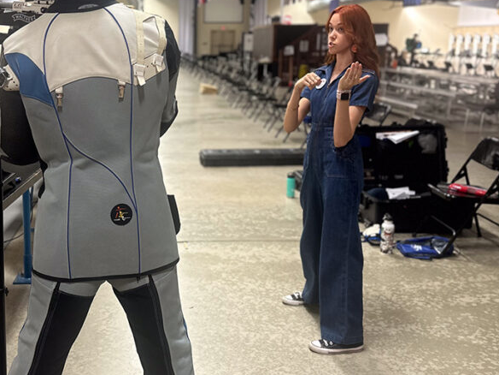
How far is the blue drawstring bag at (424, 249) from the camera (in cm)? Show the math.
Opposite edges: (396, 249), (453, 245)
Actual size: about 37.6 cm
Size in pixels = sqrt((453 - 396)^2 + (249 - 245)^2) = 57 px
Focal length: about 590 px
Distance = focal length * actual size / size in pixels = 590 * 37.6 / 57 = 389.2 cm
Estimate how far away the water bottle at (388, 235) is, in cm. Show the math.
Opposite edges: (388, 213), (386, 253)
Actual size: about 26.4 cm
Size in pixels = sqrt((388 - 386)^2 + (253 - 213)^2) = 40 px
Distance = focal length * actual size / size in pixels = 590 * 26.4 / 40 = 389.4 cm
